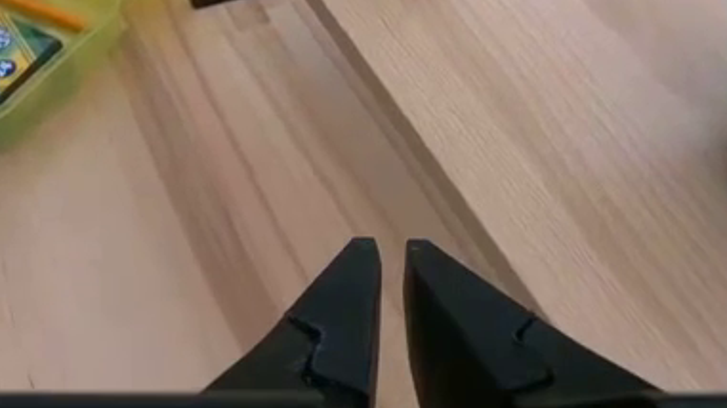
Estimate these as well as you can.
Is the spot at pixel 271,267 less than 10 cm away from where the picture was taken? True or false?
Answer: False.
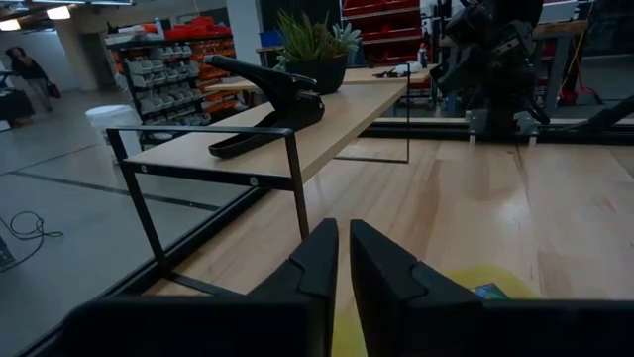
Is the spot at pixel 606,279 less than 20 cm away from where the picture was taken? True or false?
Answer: False.
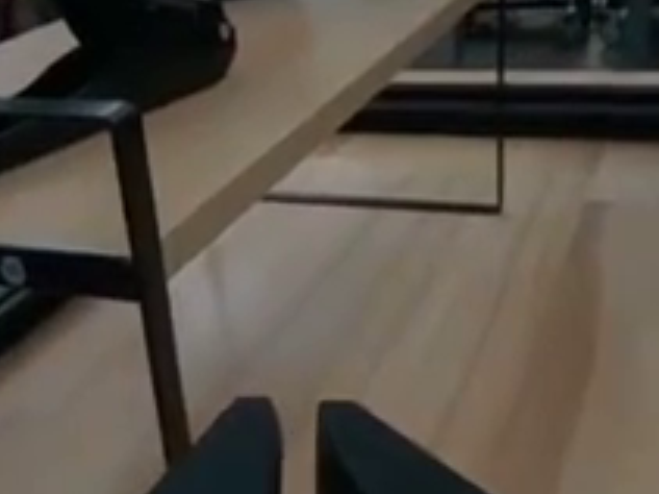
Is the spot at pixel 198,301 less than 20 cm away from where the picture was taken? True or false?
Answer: False.
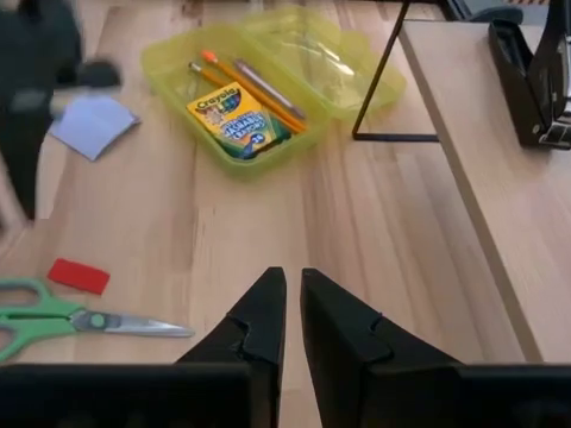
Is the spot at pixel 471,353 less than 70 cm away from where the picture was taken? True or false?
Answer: True.
